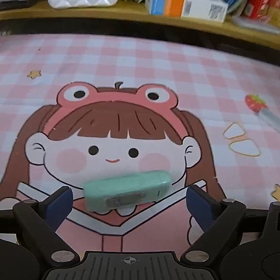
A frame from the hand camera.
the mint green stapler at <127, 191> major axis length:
67 mm
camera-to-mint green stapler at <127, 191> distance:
163 mm
